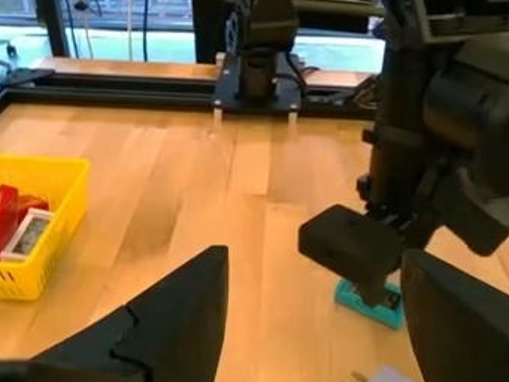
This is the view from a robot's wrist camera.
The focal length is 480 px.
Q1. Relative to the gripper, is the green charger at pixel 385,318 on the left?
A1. no

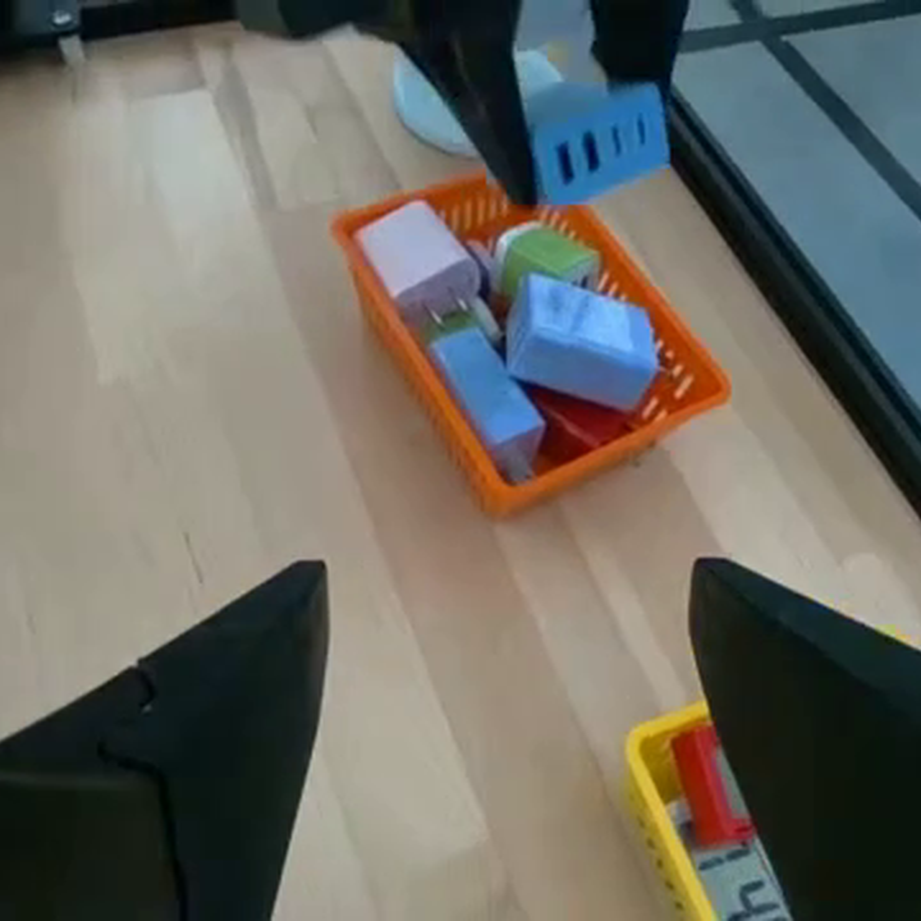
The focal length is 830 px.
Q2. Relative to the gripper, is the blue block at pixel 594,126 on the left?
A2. no

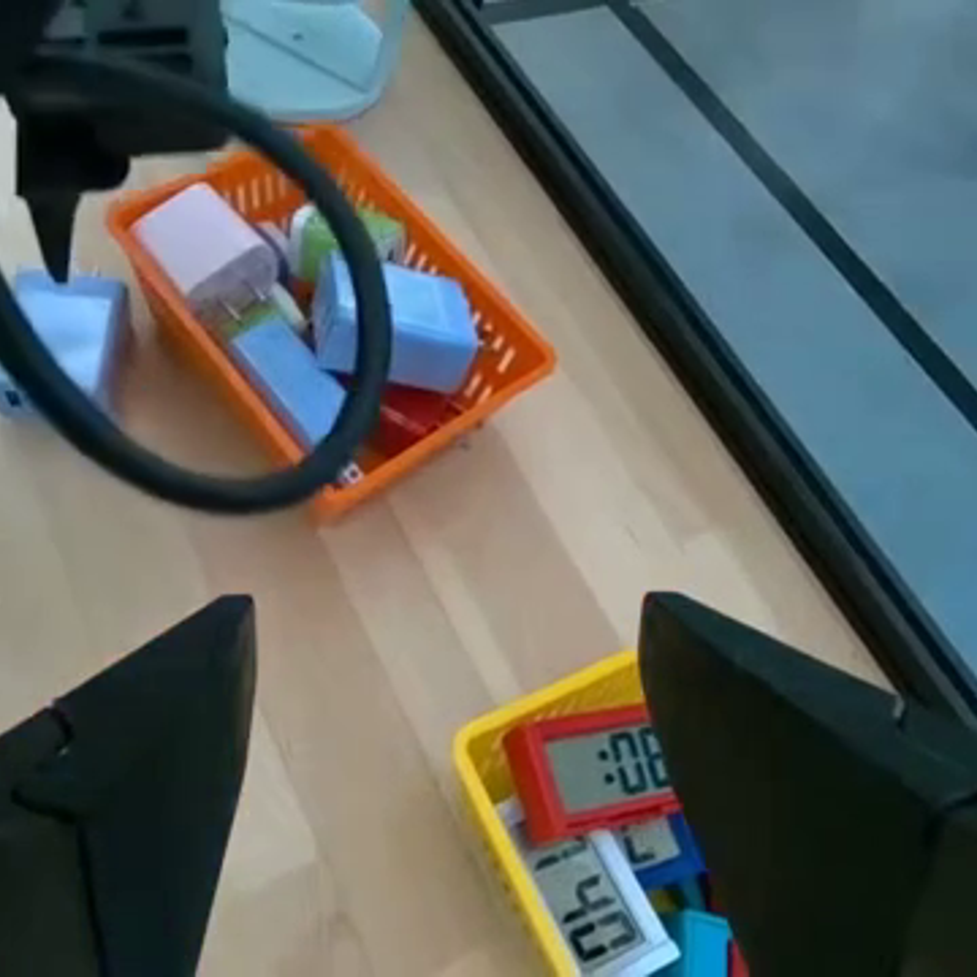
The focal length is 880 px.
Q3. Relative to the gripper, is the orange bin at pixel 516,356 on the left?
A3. no

